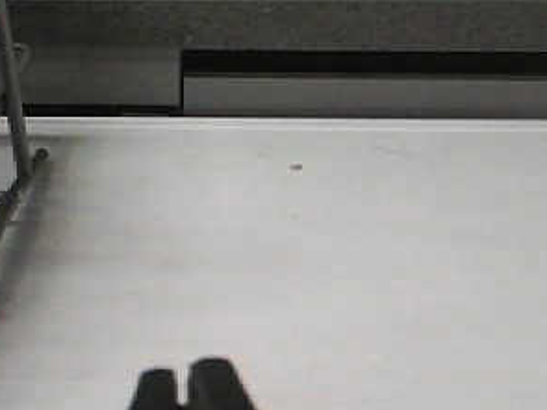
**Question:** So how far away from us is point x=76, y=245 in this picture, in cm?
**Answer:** Roughly 52.1 centimeters.

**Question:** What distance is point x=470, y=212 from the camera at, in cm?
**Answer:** Point x=470, y=212 sits about 57.7 centimeters away.

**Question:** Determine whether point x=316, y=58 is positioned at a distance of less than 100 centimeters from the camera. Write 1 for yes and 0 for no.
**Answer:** 1

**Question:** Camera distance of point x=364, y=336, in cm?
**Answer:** Close to 45.7 centimeters.

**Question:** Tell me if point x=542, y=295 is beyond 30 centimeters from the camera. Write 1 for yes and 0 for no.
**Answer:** 1

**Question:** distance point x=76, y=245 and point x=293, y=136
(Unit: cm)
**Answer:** ~21.0 centimeters

